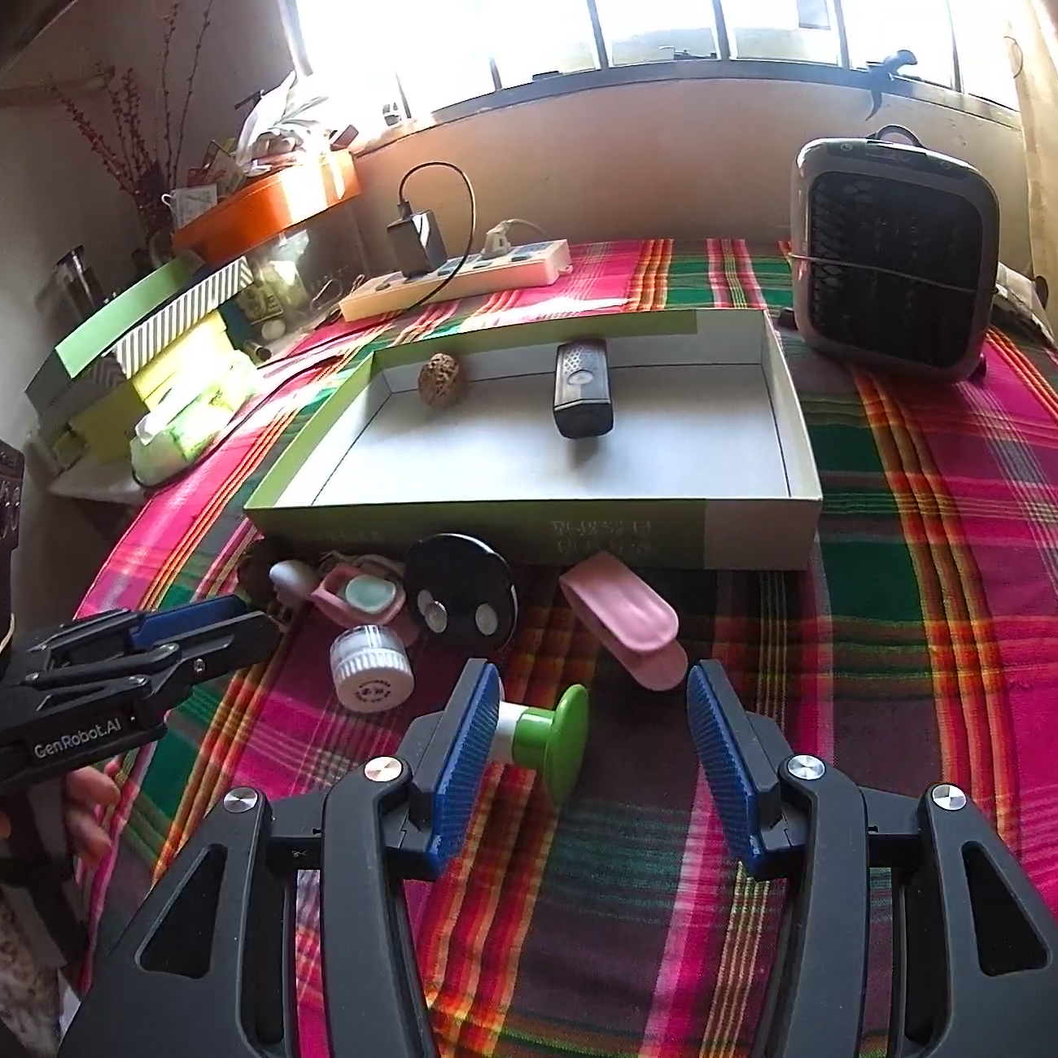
**Which sits closer to the frame's right border: the black remote or the charger?**
The black remote.

**If this photo were rotated 90 degrees counterclockwise, would the walnut be below or above the pink clip?**
Below.

**Suppose the robot spins its wrist half a turn around the camera's viewing axis. Would the black remote then appear left or right of the charger?**
Left.

**Cropping steadily from the left border, which object starts losing pixels first: the white cap near 371,670 or the grey heater?**
The white cap.

**Cutting away the image from the bottom up, is the white cap near 371,670 gone before the charger?**
Yes.

**Towing the black disc and the charger away from the lens together, is the charger the trailing one?**
No.

